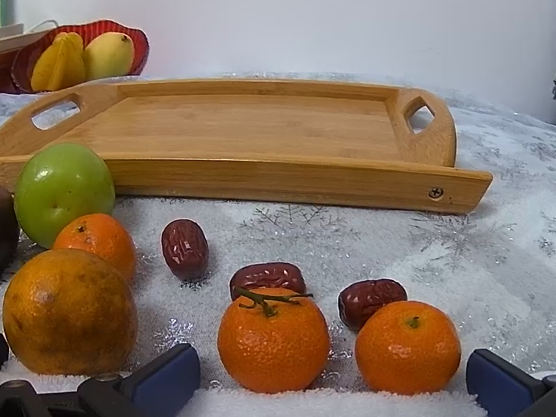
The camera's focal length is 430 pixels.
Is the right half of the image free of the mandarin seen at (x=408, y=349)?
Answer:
no
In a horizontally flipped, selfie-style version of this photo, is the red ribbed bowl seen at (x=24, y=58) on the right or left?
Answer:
right
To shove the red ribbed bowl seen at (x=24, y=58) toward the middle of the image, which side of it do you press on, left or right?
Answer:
left
